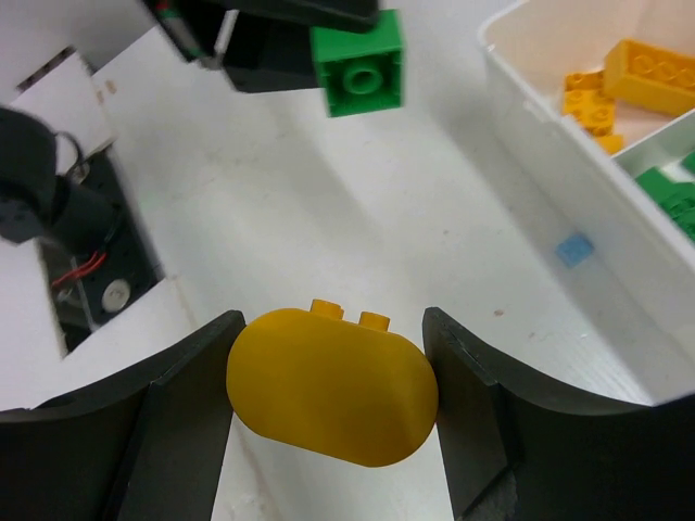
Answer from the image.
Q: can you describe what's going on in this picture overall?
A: a black gripper is working over a white, slightly marked table, with a yellow toy brick between its fingers. another dark device at the top has a green brick at its end, and a white divided bin on the right holds yellow and green bricks. there's also a small blue piece on the table by the bin and some dark equipment with red wires on the left.
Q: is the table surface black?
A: no, the table surface is white.
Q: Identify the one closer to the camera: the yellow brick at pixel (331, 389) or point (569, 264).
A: yellow brick at pixel (331, 389)
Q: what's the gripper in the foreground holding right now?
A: a yellow toy brick
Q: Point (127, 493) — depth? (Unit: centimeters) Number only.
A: 7.0
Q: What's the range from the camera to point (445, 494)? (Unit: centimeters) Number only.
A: 26.1
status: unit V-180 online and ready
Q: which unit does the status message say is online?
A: the unit is V-180.
